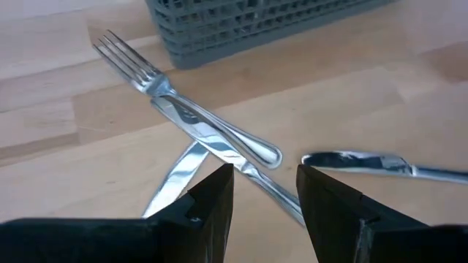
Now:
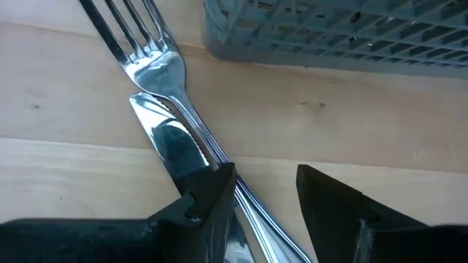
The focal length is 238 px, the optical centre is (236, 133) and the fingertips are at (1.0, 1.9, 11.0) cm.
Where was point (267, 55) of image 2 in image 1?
[209, 56]
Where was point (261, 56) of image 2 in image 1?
[206, 58]
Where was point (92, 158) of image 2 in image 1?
[144, 135]
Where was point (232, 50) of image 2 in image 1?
[187, 62]
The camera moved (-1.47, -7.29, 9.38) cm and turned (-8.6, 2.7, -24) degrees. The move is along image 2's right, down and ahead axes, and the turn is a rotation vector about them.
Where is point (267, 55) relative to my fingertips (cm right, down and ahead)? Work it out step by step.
In image 1: (209, 56)
Lens distortion: small
With the camera's turn undone = (209, 56) rotated by (8.6, -2.7, 24) degrees = (240, 8)
Parallax in y = 8 − 55 = -47 px
Pixels from centre = 8 − 133 = -125 px
Depth = (focal length × move down − pixels from centre × move ahead) / parallax = (238 × (-7.29) − (-125) × 9.38) / (-47) = (-1735.02 − (-1172.5)) / (-47) = -562.52 / (-47) = 12.0 cm
Right of the camera = (x − centre x) × depth / focal length = (267 − 236) × 12.0 / 238 = 1.6 cm
Down from the camera = (y − centre y) × depth / focal length = (55 − 133) × 12.0 / 238 = -3.9 cm
From the fingertips = (right, down, depth) − fingertips = (1.6, -3.9, 12.0) − (1.0, 1.9, 11.0) = (0.6, -5.8, 1.0) cm
Is that point where the fingertips would close? no
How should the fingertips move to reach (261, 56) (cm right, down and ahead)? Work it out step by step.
In image 1: (206, 58)
Lens distortion: small
With the camera's turn undone = (206, 58) rotated by (8.6, -2.7, 24) degrees = (236, 8)
Parallax in y = 8 − 56 = -48 px
Pixels from centre = 8 − 133 = -125 px
Depth = (focal length × move down − pixels from centre × move ahead) / parallax = (238 × (-7.29) − (-125) × 9.38) / (-48) = (-1735.02 − (-1172.5)) / (-48) = -562.52 / (-48) = 11.7 cm
Right of the camera = (x − centre x) × depth / focal length = (261 − 236) × 11.7 / 238 = 1.2 cm
Down from the camera = (y − centre y) × depth / focal length = (56 − 133) × 11.7 / 238 = -3.8 cm
From the fingertips = (right, down, depth) − fingertips = (1.2, -3.8, 11.7) − (1.0, 1.9, 11.0) = (0.2, -5.7, 0.7) cm
Is that point where the fingertips would close? no
